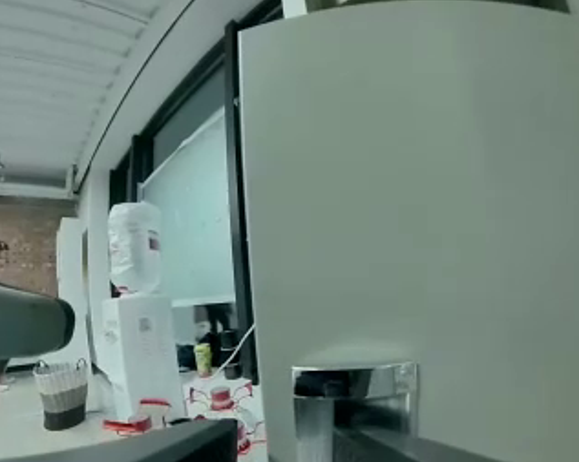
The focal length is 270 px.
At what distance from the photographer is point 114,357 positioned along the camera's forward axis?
107.2 cm

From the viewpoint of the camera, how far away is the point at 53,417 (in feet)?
3.881

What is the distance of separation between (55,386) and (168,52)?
2.475 meters

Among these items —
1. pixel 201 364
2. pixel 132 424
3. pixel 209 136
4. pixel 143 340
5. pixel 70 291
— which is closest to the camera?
pixel 132 424

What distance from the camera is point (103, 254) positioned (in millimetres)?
3034

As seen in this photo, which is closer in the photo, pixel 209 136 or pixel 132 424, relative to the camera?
pixel 132 424

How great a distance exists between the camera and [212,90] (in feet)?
6.611

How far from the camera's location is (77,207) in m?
3.596

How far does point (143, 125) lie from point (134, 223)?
187.9cm

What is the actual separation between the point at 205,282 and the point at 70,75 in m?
2.339

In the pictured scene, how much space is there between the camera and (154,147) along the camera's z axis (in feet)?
8.884

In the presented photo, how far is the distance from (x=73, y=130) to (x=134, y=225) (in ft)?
8.671

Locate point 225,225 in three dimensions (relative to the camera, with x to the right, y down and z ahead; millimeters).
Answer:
(-374, -38, 1609)

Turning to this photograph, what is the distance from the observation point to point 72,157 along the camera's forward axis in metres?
3.298

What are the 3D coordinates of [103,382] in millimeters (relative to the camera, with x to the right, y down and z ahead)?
(-1997, 1520, 2276)

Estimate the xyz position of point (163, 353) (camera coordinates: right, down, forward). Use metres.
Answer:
(-0.616, 0.572, 1.166)

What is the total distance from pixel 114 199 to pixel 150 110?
4.613 feet

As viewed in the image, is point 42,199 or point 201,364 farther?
point 42,199

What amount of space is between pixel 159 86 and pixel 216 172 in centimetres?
120.2

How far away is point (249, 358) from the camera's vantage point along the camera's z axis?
1.209 metres

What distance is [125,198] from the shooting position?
3.153 metres

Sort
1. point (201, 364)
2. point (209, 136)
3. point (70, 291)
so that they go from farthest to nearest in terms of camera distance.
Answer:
point (70, 291)
point (209, 136)
point (201, 364)

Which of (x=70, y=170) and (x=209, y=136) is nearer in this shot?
(x=209, y=136)
